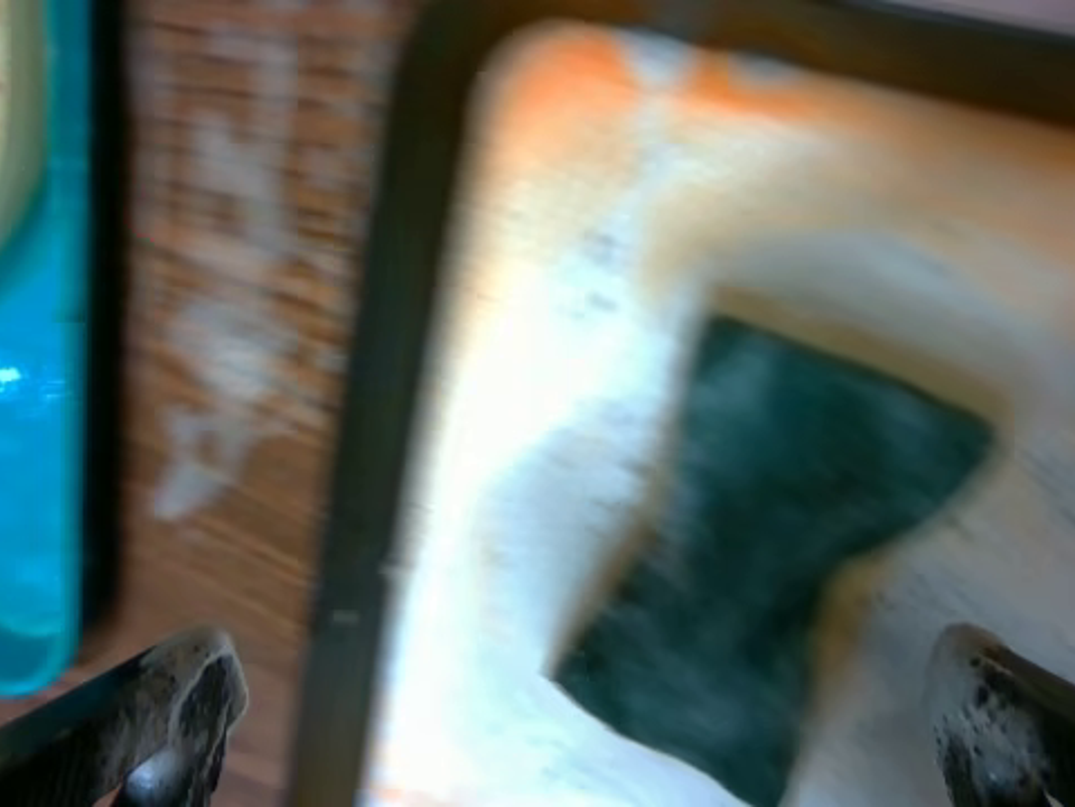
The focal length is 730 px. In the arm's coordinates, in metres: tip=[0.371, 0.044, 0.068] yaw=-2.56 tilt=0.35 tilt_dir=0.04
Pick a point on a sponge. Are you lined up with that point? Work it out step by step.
Sponge: pixel (787, 550)
Spot straight below the gripper: (665, 503)
Gap right in the picture ≈ 0.025 m
Gap up in the picture ≈ -0.004 m
Picture right, in the arm's axes = (cos(yaw), sin(yaw)) = (cos(-2.56), sin(-2.56)) = (-0.836, -0.549)
Picture up, in the arm's axes = (-sin(yaw), cos(yaw)) = (0.549, -0.836)
Move = gap right × picture right + gap up × picture up = 0.025 × (-0.836, -0.549) + (-0.004) × (0.549, -0.836) = (-0.023, -0.010) m
New position = tip + move = (0.371, 0.044) + (-0.023, -0.010) = (0.348, 0.034) m
Length of the move = √((-0.023)² + (-0.010)²) = 0.025 m
Lined up (within 0.02 m)? 0.025 ≥ 0.02, so no
